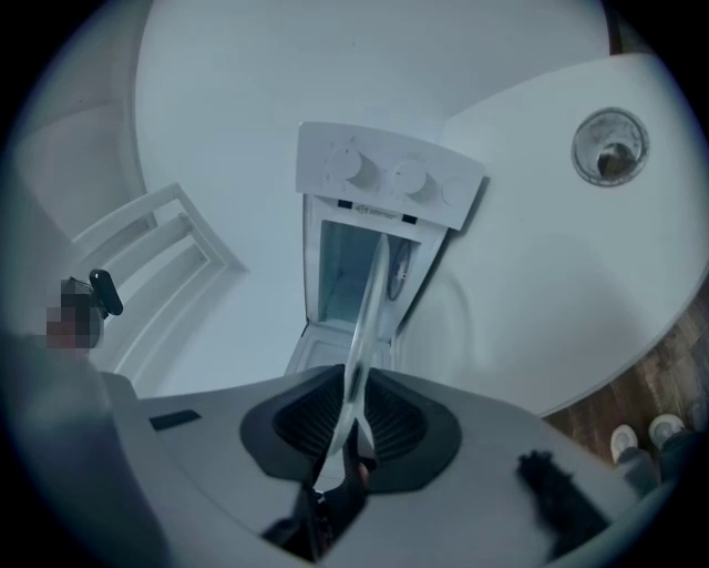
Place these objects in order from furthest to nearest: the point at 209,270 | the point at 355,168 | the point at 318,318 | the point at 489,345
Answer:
the point at 209,270
the point at 318,318
the point at 355,168
the point at 489,345

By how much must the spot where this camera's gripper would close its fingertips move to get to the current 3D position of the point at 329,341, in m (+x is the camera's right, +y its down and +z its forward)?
(-0.060, 0.086, 0.305)

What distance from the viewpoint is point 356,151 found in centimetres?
15.7

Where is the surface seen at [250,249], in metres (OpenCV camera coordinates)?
(-0.547, -0.195, 0.776)

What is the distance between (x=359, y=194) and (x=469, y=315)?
0.669 feet

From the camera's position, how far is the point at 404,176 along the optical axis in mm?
165

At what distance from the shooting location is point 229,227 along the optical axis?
710 mm

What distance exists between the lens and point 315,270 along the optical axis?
1.078 ft

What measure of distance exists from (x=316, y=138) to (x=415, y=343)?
0.372 meters

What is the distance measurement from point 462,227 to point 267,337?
2.447 feet

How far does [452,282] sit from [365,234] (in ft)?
1.126

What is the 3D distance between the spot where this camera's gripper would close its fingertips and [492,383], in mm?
136

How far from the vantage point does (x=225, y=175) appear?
529 mm

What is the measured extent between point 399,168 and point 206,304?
100.4cm

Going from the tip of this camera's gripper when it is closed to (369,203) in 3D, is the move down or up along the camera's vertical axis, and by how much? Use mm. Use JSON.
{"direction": "up", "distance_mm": 161}

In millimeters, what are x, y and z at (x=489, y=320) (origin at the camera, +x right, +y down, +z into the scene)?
(138, 35, 145)

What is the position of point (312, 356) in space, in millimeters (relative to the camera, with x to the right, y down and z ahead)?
(-103, 168, 376)

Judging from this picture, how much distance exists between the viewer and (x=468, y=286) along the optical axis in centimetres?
19.6

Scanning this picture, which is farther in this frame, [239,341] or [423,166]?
[239,341]

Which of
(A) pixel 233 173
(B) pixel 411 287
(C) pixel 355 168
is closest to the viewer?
(C) pixel 355 168

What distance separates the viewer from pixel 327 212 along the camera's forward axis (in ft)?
0.823

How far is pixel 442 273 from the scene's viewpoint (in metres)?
0.275

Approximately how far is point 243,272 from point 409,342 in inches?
39.44

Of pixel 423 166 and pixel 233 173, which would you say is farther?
pixel 233 173

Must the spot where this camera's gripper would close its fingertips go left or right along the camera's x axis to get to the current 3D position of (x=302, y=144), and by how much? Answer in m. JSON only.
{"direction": "left", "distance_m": 0.058}

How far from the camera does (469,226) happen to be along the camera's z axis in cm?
21.1

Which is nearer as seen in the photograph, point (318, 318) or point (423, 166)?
point (423, 166)
